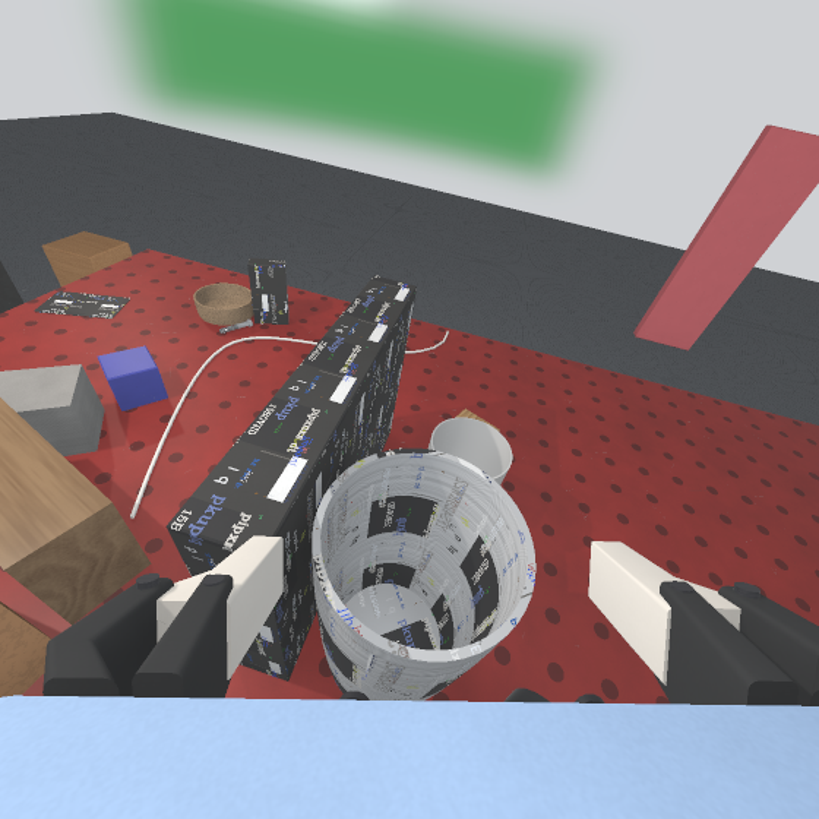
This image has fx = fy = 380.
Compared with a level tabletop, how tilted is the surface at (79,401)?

About 89°.

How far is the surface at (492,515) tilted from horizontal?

About 89°.

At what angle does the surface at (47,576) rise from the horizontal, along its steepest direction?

About 90°.

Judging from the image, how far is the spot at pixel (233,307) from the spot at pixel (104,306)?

About 15 cm.

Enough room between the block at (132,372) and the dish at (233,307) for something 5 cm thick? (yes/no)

Yes.

